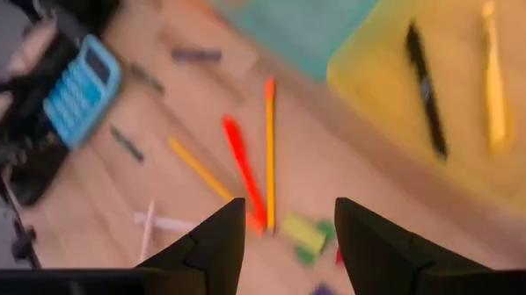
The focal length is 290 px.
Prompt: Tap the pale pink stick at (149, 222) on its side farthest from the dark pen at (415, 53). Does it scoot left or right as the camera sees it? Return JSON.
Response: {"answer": "right"}

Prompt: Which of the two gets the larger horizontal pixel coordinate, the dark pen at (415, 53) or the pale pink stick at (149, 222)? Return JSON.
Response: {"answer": "the dark pen"}

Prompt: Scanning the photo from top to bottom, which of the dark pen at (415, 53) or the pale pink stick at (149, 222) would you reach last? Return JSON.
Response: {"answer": "the pale pink stick"}

